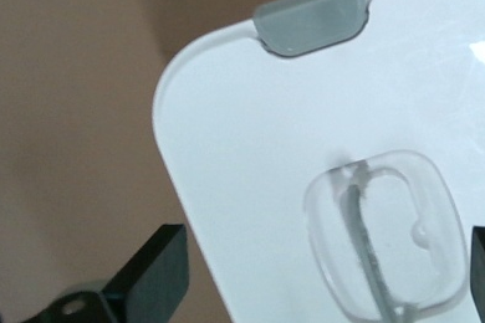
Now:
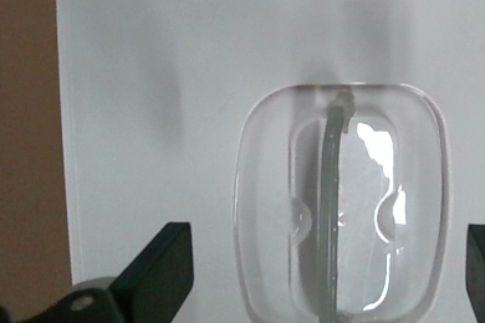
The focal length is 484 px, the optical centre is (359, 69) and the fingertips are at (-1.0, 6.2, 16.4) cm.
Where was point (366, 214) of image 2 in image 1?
[403, 237]
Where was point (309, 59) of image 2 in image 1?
[328, 152]
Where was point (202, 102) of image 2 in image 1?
[271, 199]
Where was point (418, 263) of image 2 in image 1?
[453, 259]
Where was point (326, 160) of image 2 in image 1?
[352, 218]
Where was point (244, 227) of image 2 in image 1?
[326, 264]
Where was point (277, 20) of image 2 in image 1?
[299, 135]
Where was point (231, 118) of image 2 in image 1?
[293, 202]
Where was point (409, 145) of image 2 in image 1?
[419, 184]
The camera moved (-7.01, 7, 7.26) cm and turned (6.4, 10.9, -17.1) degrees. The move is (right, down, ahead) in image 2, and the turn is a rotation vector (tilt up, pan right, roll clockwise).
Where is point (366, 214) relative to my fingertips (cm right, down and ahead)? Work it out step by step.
In image 1: (403, 237)
Lens distortion: small
Corrected for the turn = (403, 237) rotated by (-6.4, -10.9, 17.1) degrees = (249, 294)
Disparity in x = 249 - 366 = -117 px
Pixels from centre = 249 - 359 = -110 px
Depth = (focal length × move right - pixels from centre × move ahead) / disparity = (484 × (-7.01) - (-110) × 7.26) / (-117) = (-3392.84 - (-798.6)) / (-117) = -2594.24 / (-117) = 22.2 cm
Right of the camera = (x - centre x) × depth / focal length = (366 - 359) × 22.2 / 484 = 0.3 cm
Down from the camera = (y - centre y) × depth / focal length = (214 - 69) × 22.2 / 484 = 6.7 cm
Offset = (right, down, depth) - fingertips = (0.3, 6.7, 22.2) - (-1.0, 6.2, 16.4) = (1.3, 0.5, 5.8) cm
Between the fingers? no
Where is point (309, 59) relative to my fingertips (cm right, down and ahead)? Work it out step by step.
In image 1: (328, 152)
Lens distortion: small
Corrected for the turn = (328, 152) rotated by (-6.4, -10.9, 17.1) degrees = (199, 184)
Disparity in y = 184 - 59 = 125 px
Pixels from centre = 184 - 69 = 115 px
Depth = (focal length × move down - pixels from centre × move ahead) / disparity = (484 × 7 - 115 × 7.26) / 125 = (3388 - 834.9) / 125 = 2553.1 / 125 = 20.4 cm
Right of the camera = (x - centre x) × depth / focal length = (309 - 359) × 20.4 / 484 = -2.1 cm
Down from the camera = (y - centre y) × depth / focal length = (59 - 69) × 20.4 / 484 = -0.4 cm
Offset = (right, down, depth) - fingertips = (-2.1, -0.4, 20.4) - (-1.0, 6.2, 16.4) = (-1.1, -6.6, 4.0) cm
Between the fingers? no
